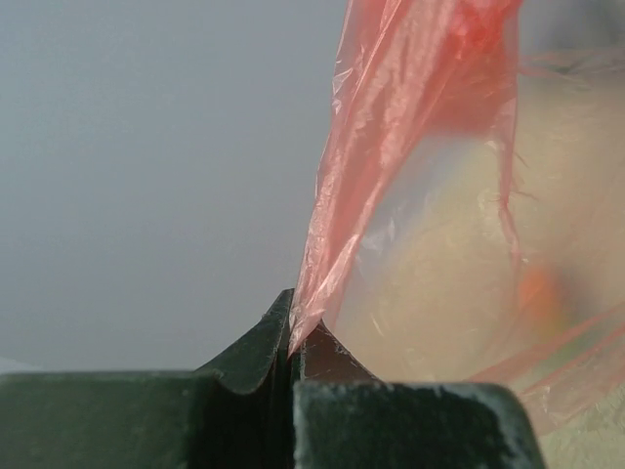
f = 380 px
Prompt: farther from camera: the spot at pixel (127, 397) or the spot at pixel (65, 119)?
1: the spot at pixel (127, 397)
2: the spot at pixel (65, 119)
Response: 2: the spot at pixel (65, 119)

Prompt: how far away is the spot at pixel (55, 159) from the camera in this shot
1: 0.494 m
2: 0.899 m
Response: 1: 0.494 m

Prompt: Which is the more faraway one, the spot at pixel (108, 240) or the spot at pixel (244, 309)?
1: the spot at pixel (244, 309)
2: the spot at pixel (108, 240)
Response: 1: the spot at pixel (244, 309)

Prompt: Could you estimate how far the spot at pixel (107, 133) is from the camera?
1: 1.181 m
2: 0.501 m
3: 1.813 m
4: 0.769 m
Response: 2: 0.501 m

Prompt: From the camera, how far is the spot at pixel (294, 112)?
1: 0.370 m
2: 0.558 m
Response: 2: 0.558 m

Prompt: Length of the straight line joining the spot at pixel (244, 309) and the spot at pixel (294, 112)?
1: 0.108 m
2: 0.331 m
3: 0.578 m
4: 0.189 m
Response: 2: 0.331 m

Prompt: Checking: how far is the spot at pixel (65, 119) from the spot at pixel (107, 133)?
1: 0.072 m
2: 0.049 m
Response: 2: 0.049 m

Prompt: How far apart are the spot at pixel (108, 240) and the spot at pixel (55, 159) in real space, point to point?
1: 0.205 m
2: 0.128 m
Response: 2: 0.128 m

